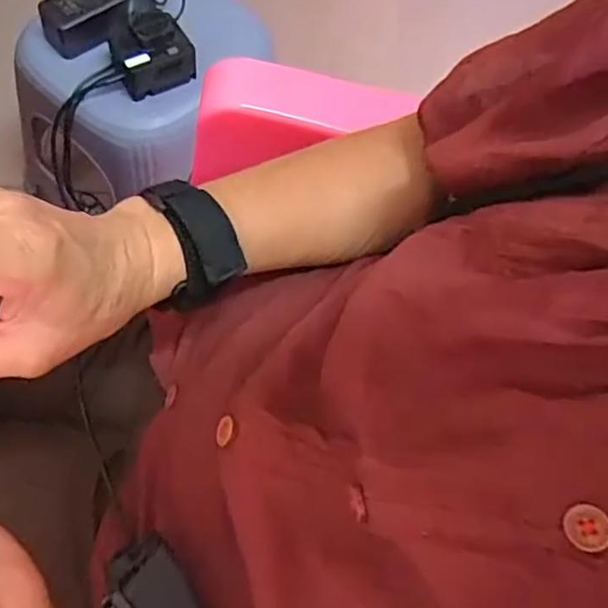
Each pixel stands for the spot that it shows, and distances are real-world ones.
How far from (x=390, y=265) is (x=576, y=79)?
9.8cm

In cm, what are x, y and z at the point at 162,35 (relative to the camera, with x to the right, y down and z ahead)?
(-14.9, -28.4, 63.7)

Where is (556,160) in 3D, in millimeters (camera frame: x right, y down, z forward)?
(89, -54, 247)

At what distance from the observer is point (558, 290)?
0.227m

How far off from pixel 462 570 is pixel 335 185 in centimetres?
18.8

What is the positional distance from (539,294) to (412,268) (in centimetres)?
5.8

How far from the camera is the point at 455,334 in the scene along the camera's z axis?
24.8 centimetres

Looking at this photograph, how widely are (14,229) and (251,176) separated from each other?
140 mm

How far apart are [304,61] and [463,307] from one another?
4.508ft

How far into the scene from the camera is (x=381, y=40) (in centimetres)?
150.8

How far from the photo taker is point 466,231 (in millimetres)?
283

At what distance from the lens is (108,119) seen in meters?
0.646

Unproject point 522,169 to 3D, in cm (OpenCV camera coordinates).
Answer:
(8.1, -5.3, 25.9)

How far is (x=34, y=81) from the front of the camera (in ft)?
2.203

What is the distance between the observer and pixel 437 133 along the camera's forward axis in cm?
32.4

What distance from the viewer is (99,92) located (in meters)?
0.647

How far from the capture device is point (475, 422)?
0.812 ft

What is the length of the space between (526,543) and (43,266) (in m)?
0.179
